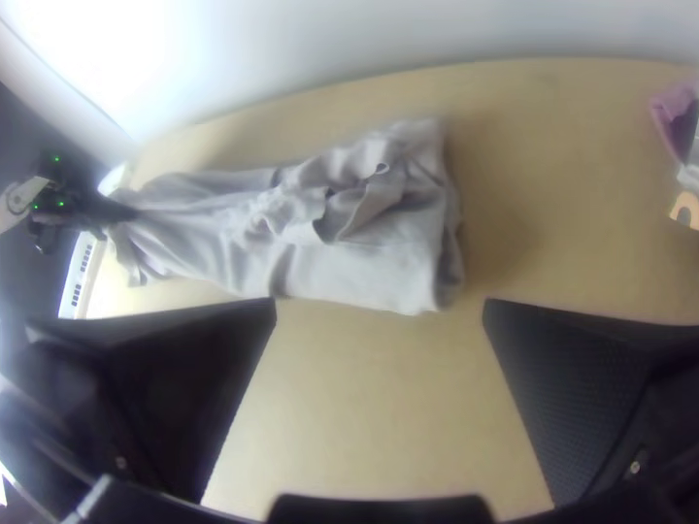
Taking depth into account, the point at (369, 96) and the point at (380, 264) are 25.9 centimeters apart.
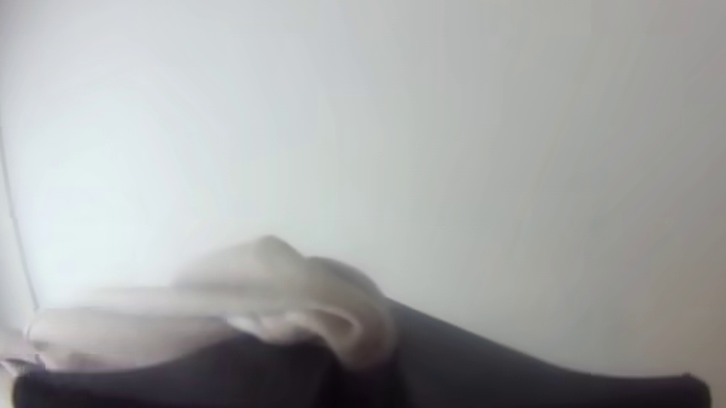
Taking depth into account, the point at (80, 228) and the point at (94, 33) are 41.7 centimeters apart.
